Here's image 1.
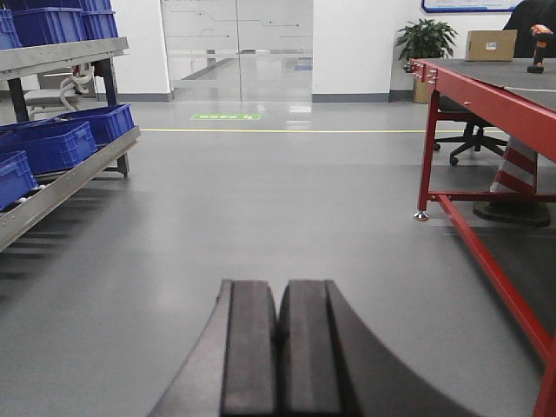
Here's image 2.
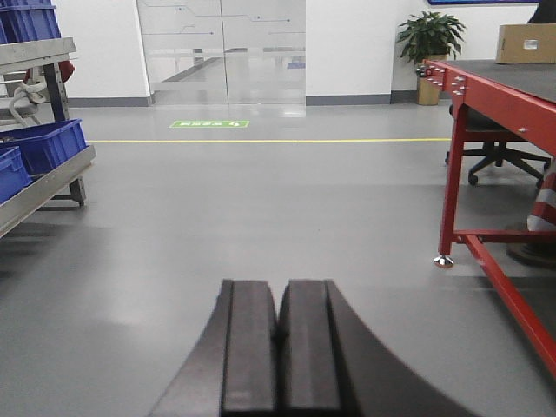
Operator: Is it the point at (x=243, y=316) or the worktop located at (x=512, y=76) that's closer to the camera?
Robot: the point at (x=243, y=316)
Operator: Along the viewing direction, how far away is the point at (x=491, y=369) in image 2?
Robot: 1.29 metres
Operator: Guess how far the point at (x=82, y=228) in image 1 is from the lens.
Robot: 2.24 metres
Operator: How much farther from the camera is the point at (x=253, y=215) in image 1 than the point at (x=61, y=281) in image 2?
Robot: 0.57 metres
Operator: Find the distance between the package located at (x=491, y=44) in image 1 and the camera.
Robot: 2.28 metres
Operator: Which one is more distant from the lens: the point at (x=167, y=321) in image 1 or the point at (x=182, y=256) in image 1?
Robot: the point at (x=182, y=256) in image 1
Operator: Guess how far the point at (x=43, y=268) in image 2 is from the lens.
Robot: 1.88 metres
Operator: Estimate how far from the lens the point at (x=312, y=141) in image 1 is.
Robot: 3.75 metres
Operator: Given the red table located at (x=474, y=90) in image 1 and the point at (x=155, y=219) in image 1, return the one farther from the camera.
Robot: the point at (x=155, y=219) in image 1
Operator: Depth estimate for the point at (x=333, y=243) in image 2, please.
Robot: 2.00 metres
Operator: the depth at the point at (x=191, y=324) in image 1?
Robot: 1.54 metres
